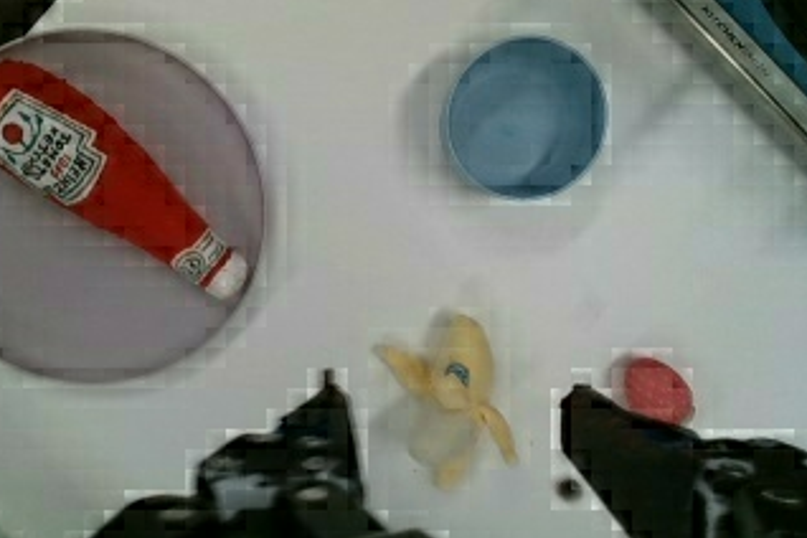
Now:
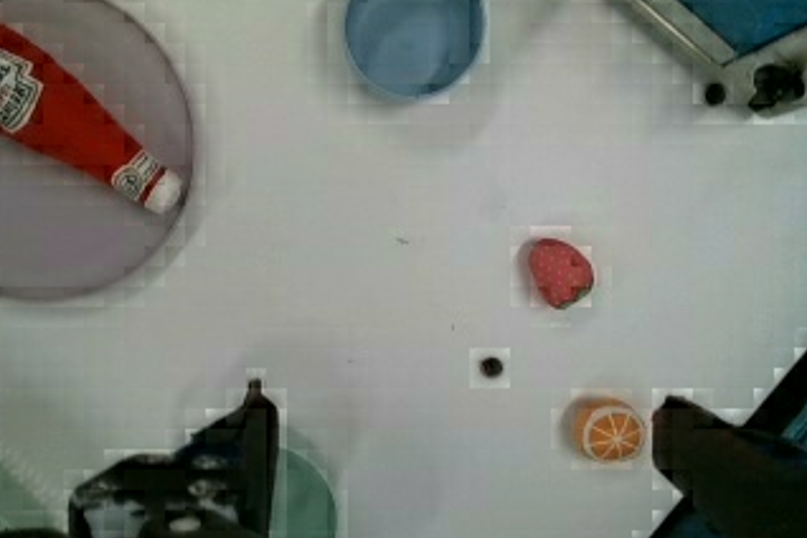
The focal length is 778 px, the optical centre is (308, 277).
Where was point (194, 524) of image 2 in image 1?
on the gripper
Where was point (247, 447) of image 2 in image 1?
on the gripper
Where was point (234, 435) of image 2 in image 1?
on the gripper
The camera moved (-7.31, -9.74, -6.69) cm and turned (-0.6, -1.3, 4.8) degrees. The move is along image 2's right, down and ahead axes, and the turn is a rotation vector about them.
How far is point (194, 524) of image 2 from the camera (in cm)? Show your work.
In image 1: it moves with the camera, so can't triangulate
Depth: about 9.9 cm
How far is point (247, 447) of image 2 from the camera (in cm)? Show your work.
In image 1: it moves with the camera, so can't triangulate
Depth: about 12.9 cm
